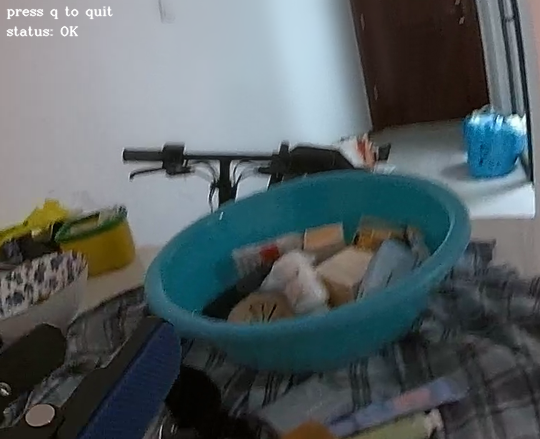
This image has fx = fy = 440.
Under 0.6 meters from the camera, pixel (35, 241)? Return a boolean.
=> False
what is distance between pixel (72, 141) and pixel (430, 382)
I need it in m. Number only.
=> 1.091
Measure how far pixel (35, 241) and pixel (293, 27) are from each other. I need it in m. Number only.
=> 2.244
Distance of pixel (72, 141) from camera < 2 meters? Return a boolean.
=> True
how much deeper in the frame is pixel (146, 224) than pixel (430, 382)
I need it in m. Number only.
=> 1.058
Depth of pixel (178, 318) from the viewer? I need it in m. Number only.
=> 0.363
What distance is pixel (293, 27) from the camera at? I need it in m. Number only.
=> 2.569
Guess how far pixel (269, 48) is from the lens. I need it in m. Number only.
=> 2.241
